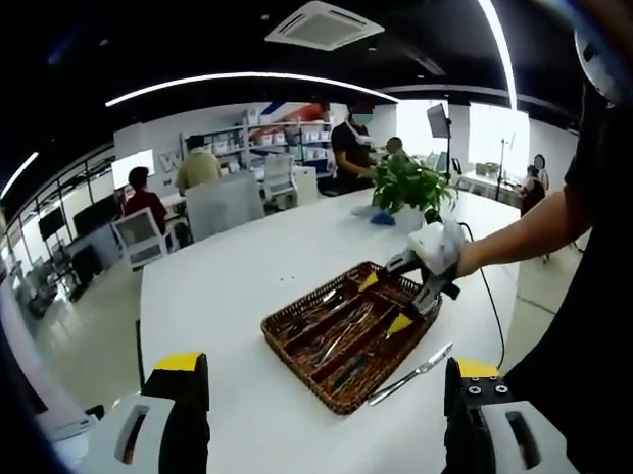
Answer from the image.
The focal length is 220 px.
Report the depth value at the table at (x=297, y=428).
The camera is 24.6 centimetres from the table at (x=297, y=428).
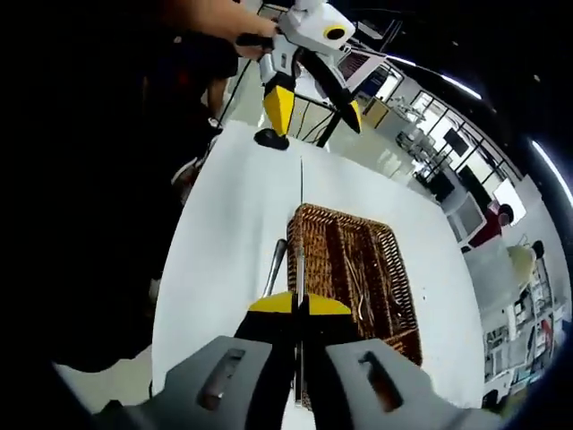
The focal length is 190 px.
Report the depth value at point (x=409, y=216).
The camera is 61.9 centimetres from point (x=409, y=216).
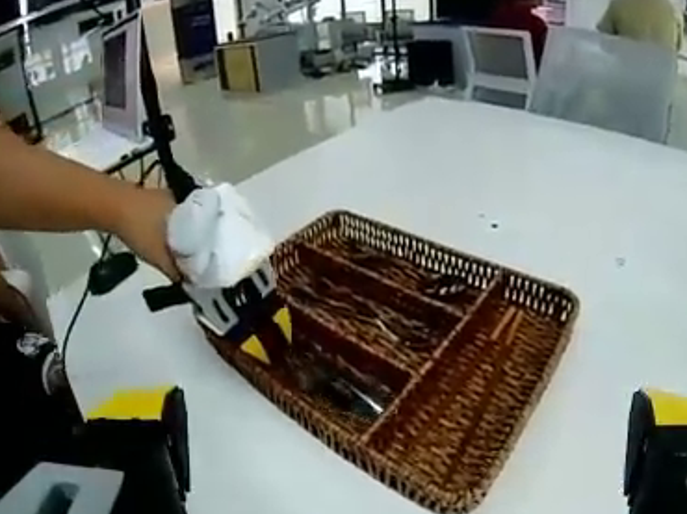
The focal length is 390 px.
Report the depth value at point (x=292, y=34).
The camera is 476.1 centimetres from point (x=292, y=34).
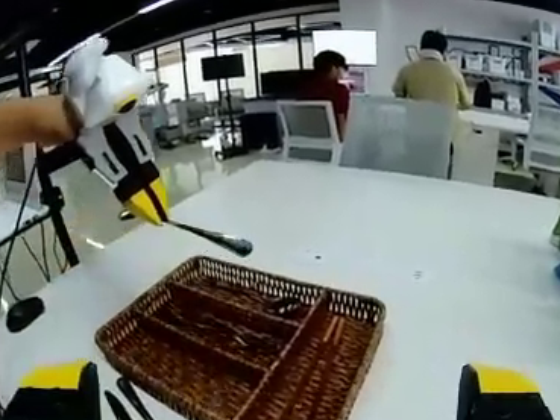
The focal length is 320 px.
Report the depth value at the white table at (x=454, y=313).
The camera is 44.0 centimetres from the white table at (x=454, y=313).
